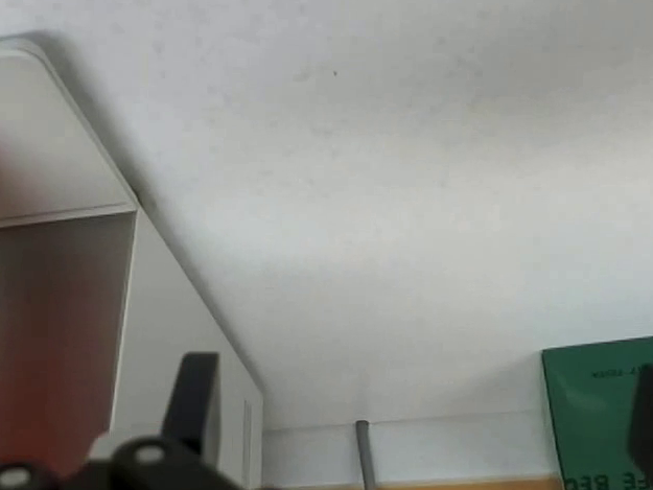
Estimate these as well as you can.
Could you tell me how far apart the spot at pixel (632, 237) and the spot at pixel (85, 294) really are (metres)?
That's roughly 0.283 metres.
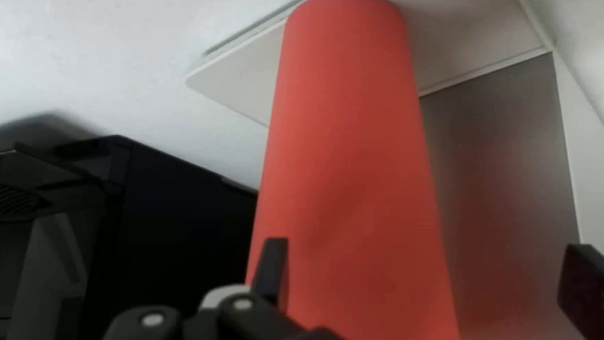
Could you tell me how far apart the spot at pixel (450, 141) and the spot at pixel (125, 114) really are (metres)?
That's roughly 0.240 metres.
